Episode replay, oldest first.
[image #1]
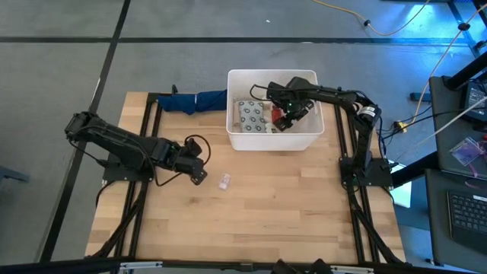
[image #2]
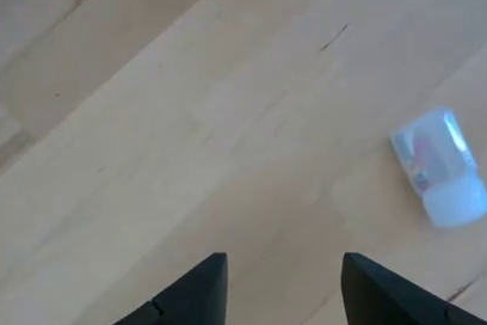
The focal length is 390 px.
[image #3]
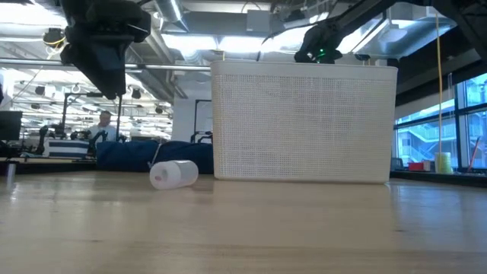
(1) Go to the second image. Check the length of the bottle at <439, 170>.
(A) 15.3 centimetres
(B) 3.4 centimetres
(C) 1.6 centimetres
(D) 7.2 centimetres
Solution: D
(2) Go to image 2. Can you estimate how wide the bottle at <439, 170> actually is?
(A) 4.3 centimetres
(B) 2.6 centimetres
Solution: A
